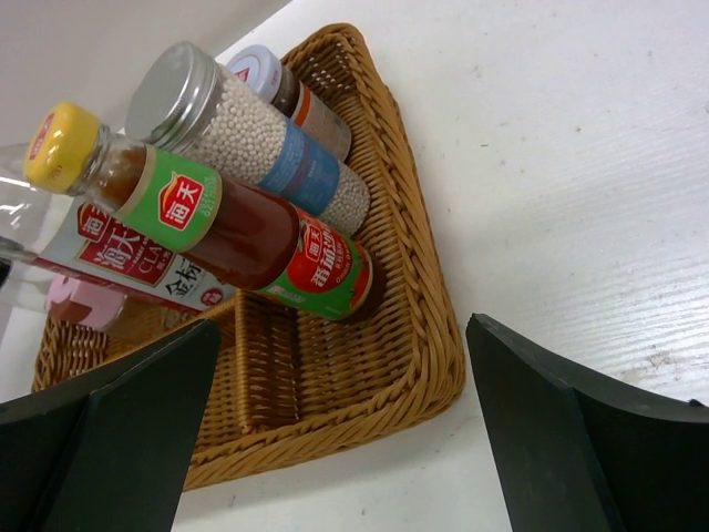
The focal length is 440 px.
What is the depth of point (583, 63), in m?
0.264
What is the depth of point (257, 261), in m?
0.208
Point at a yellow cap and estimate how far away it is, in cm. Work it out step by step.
Location: (60, 149)
Edges: (41, 187), (81, 108)
Size in pixels = sqrt((81 - 41)**2 + (187 - 108)**2) = 89 px
Actual size ~ 3.1 cm
Distance = focal length * actual size / size in pixels = 440 * 3.1 / 89 = 15.3 cm
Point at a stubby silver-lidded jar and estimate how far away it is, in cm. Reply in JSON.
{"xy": [193, 110], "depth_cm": 20.3}
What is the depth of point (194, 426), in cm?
12.6
